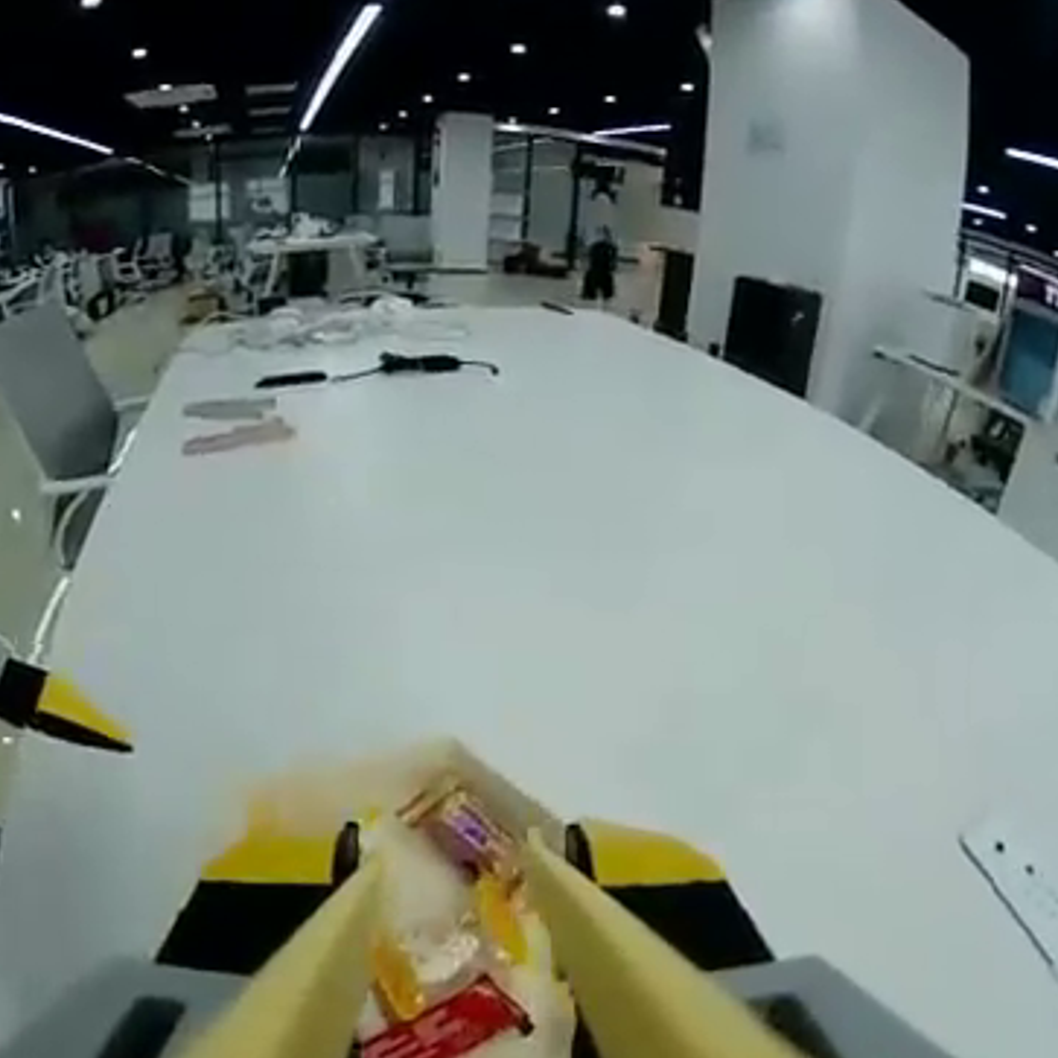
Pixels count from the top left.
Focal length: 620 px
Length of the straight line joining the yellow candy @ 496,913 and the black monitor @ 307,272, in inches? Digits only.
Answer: 209.3
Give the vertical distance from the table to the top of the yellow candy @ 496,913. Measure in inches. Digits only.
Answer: 1.1
